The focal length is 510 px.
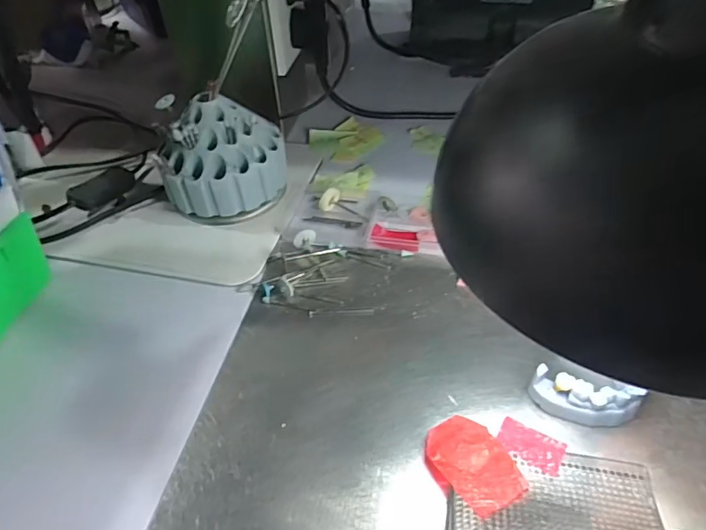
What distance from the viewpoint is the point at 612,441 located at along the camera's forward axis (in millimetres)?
284

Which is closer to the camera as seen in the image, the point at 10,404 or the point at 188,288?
the point at 10,404

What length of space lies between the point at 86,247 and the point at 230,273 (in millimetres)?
126

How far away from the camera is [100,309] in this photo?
1.196 feet

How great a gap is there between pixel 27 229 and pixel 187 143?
0.418ft

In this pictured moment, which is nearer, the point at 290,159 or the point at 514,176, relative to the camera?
the point at 514,176

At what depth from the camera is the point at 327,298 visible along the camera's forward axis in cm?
36.8

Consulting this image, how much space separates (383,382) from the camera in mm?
316

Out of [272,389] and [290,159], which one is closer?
[272,389]

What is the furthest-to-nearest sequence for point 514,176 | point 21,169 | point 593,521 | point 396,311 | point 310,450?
point 21,169 > point 396,311 > point 310,450 > point 593,521 > point 514,176

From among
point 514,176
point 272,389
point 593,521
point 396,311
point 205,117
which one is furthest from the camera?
point 205,117

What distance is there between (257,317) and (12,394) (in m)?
0.158

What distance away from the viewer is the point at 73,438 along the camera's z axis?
29.7 centimetres

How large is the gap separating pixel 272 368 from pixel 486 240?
0.197 metres

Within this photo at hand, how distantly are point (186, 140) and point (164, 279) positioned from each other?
0.353ft

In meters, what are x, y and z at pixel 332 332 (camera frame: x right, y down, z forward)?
(-0.014, 0.046, 0.346)

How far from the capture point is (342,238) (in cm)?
41.0

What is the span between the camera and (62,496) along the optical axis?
0.276 m

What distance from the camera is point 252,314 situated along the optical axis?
1.184 feet

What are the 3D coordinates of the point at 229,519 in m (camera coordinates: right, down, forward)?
(-0.063, 0.131, 0.262)

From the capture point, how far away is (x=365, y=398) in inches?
12.17

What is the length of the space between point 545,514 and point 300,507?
121mm

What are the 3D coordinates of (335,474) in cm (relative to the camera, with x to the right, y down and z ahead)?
(-0.9, 11.3, 27.6)
